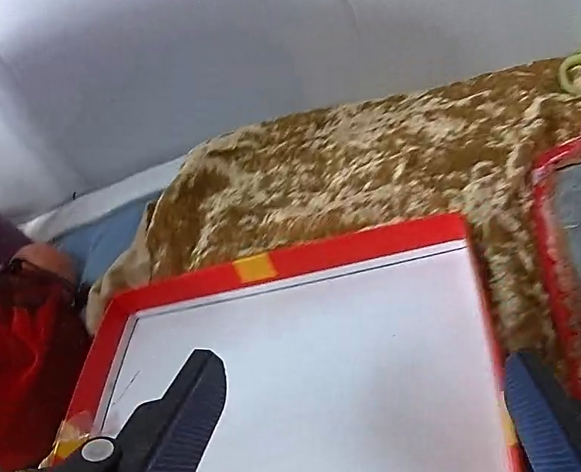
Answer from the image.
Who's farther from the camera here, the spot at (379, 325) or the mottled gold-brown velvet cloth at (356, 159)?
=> The more distant is the mottled gold-brown velvet cloth at (356, 159).
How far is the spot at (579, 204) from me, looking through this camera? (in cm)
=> I'd estimate 22.8 cm.
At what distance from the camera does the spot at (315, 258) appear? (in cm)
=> Its depth is about 28.7 cm.
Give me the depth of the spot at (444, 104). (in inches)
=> 14.3 in or so.
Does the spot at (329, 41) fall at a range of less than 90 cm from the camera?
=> yes
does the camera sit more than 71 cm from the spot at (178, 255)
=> no
